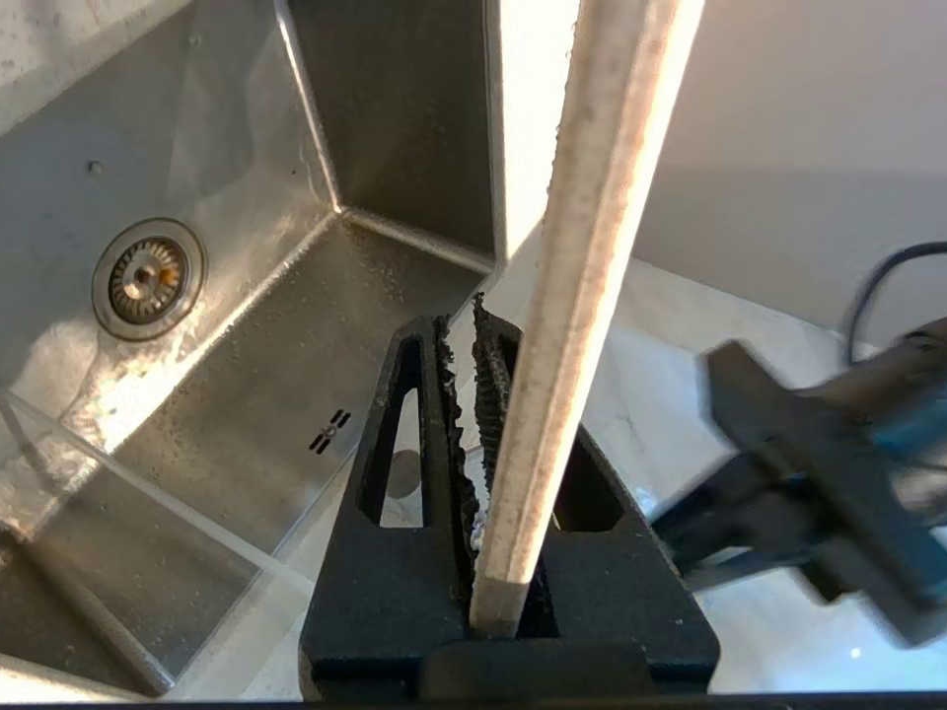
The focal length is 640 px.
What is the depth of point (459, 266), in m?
0.686
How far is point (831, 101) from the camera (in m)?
0.556
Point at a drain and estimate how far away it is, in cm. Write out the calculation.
Location: (147, 277)
Edges: (102, 324), (192, 234)
Size in pixels = √((192 − 102)² + (324 − 234)²) = 127 px
True size ≈ 11.3 cm
Depth = focal length × true size ÷ size in pixels = 640 × 11.3 ÷ 127 = 56.9 cm
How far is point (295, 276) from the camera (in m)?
0.699
